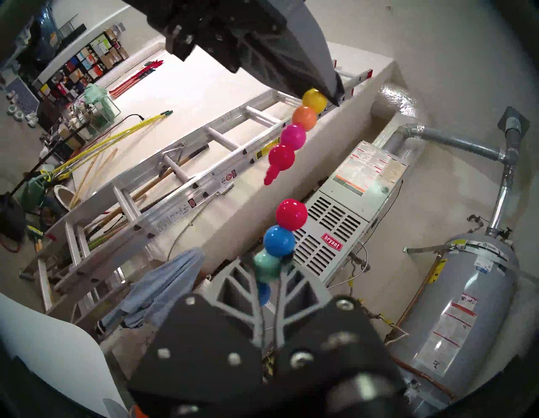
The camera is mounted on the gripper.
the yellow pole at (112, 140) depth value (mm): 1830
